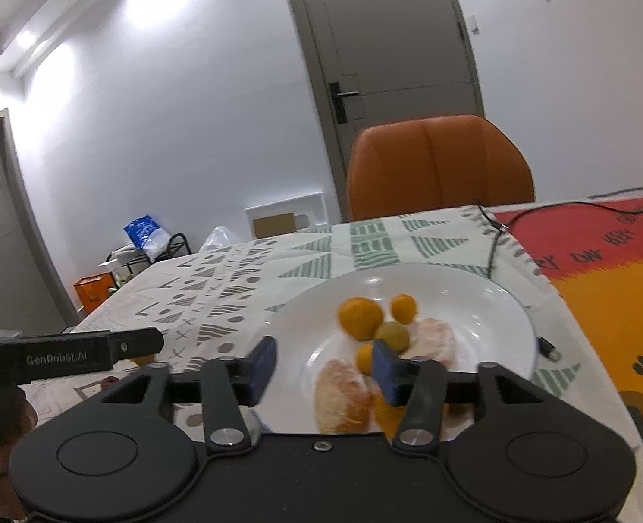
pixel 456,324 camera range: 0.24m
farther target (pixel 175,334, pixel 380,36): pixel 380,36
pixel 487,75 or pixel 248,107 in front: pixel 487,75
